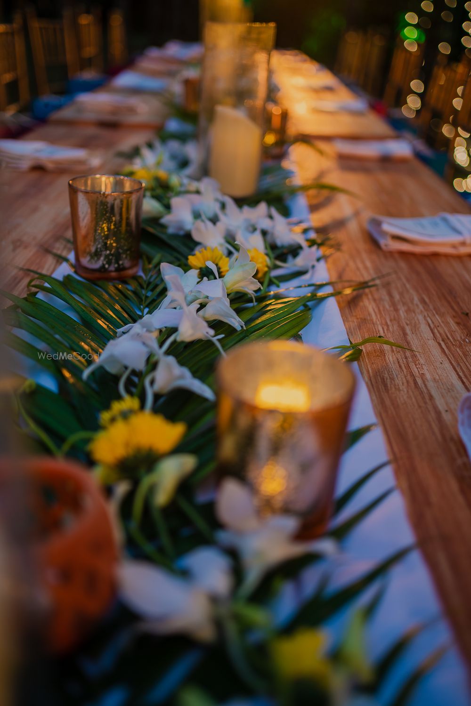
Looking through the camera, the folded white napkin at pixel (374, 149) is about 173.1 cm away.
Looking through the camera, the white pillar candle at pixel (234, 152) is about 132.4 cm away.
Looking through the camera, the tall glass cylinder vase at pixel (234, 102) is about 132.8 cm away.
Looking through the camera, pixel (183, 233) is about 117.2 cm away.
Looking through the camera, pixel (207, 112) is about 134.7 cm away.
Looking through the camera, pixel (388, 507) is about 79.0 cm away.
